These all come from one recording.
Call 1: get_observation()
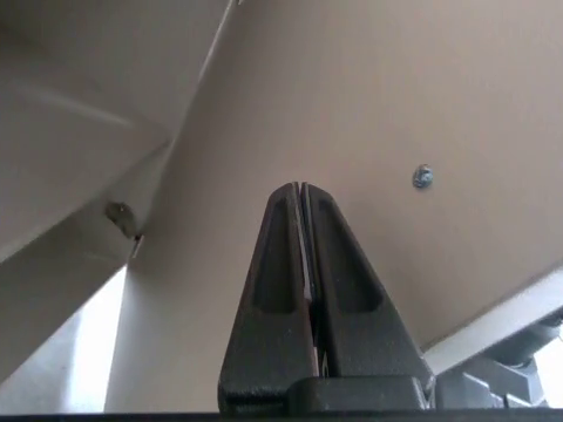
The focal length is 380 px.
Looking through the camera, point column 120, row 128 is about 17 inches away.
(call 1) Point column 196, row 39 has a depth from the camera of 15 inches.
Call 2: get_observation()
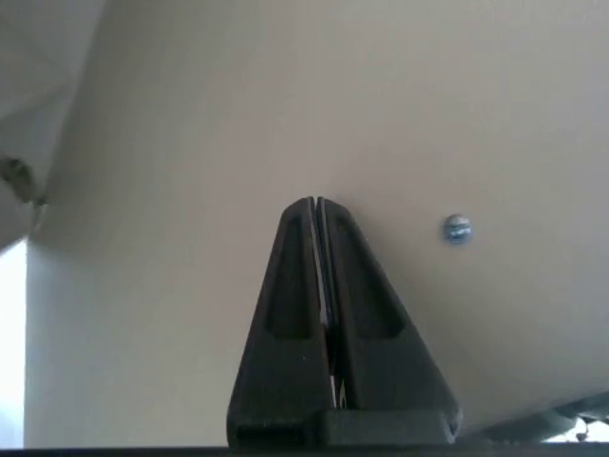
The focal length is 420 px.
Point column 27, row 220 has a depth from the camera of 19 inches.
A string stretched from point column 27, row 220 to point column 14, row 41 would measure 9 inches.
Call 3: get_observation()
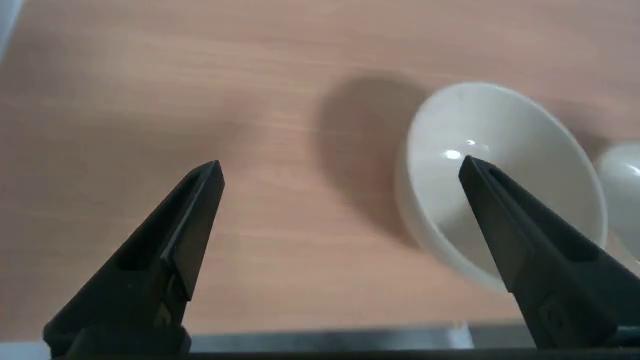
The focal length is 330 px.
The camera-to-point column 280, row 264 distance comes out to 8 inches.
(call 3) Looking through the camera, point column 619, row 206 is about 12 inches away.
